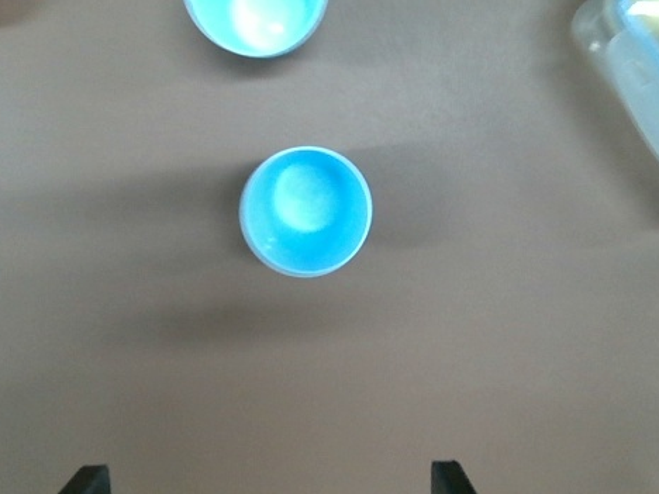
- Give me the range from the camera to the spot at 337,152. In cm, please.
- About 39.0 centimetres
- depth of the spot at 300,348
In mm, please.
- About 422 millimetres
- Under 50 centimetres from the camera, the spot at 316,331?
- Yep
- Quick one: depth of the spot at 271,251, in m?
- About 0.362 metres
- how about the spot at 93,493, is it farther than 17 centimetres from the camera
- Nope
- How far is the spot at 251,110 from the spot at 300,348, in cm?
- About 18.2 centimetres
